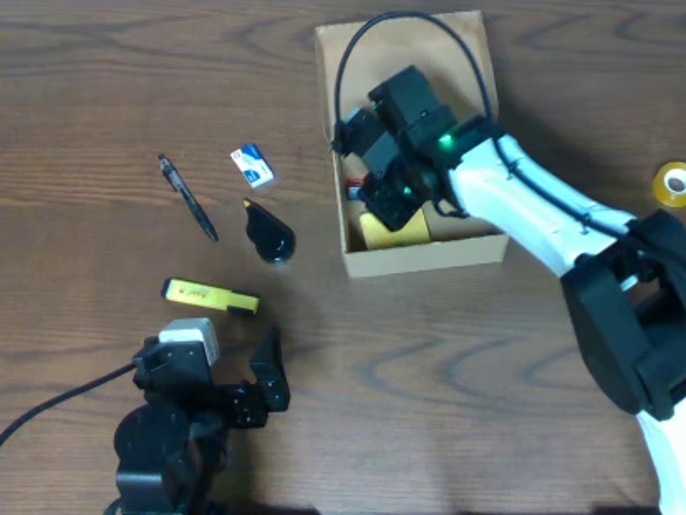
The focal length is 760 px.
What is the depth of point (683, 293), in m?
0.528
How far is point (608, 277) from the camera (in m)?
0.509
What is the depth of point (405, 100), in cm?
71.6
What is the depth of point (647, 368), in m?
0.530
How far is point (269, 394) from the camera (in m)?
0.727
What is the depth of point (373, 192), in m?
0.821
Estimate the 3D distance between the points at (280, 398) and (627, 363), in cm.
35.4
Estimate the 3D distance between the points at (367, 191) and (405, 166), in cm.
5.9
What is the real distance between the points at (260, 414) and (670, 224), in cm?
41.8
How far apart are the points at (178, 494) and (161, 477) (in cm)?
4.8
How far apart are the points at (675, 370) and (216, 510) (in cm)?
43.5
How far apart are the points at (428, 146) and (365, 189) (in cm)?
15.7
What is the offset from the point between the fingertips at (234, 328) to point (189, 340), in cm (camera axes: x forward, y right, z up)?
-0.1, -4.6, -1.2
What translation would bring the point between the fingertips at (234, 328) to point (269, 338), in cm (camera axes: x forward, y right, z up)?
-4.0, 4.5, -0.6
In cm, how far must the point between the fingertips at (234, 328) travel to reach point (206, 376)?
8.4
